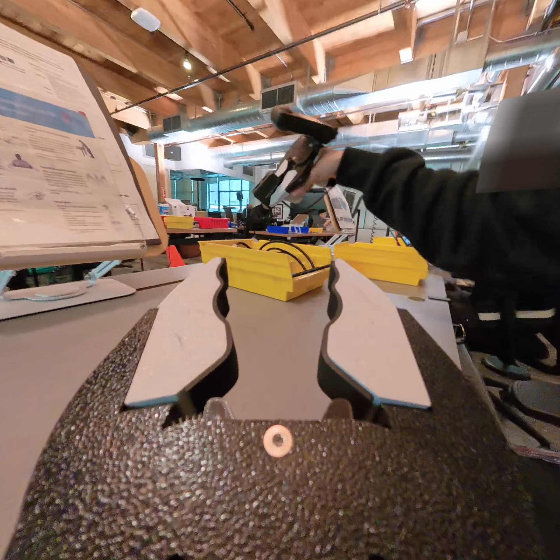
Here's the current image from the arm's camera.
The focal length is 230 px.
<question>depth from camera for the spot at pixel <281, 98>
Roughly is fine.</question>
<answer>Approximately 143 in.</answer>
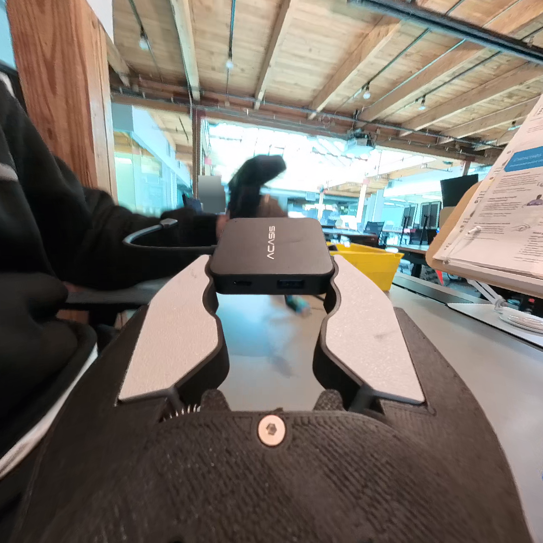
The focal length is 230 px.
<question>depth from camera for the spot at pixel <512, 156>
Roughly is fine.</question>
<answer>Approximately 19 in.</answer>
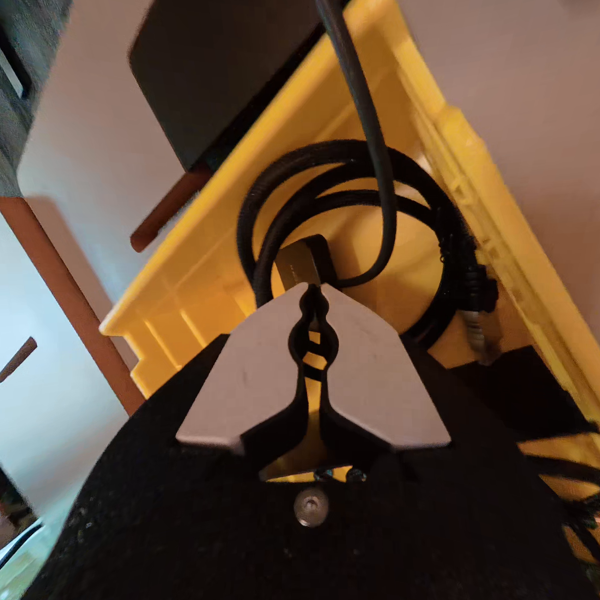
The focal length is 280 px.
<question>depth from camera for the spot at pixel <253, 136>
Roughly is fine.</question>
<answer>Approximately 4 in.</answer>
